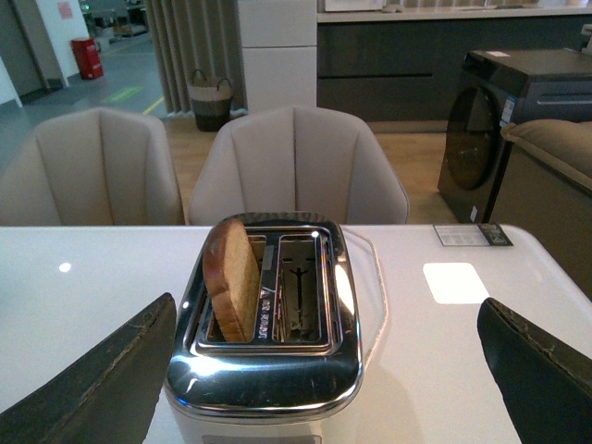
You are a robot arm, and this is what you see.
- Tell me how far into the scene point column 533, row 154 sits, measured from the camera. Roughly is fine.
- About 1425 mm.
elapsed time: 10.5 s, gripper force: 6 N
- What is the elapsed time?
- The elapsed time is 10.5 s.
- Ranking point column 534, row 242 and the toaster at pixel column 269, row 371 by distance from the camera, which comes out farther?
- Point column 534, row 242 is further.
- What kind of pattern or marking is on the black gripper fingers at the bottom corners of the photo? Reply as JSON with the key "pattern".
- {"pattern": "parallel ridges"}
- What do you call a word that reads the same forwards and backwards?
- A word that reads the same forwards and backwards is called a palindrome.
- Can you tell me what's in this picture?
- A toaster with a slice of bread in one of its slots sits on a white table, with beige chairs behind it and black gripper fingers at the bottom corners.
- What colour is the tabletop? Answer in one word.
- White
- Where along the depth axis is the bread at pixel column 232, row 278, counting from the camera? Roughly is fine.
- The depth is 316 mm.
- If I drew a straight line from point column 160, row 215 to the toaster at pixel column 269, row 371, how long would it be? Roughly is fine.
- Around 701 mm, point to point.
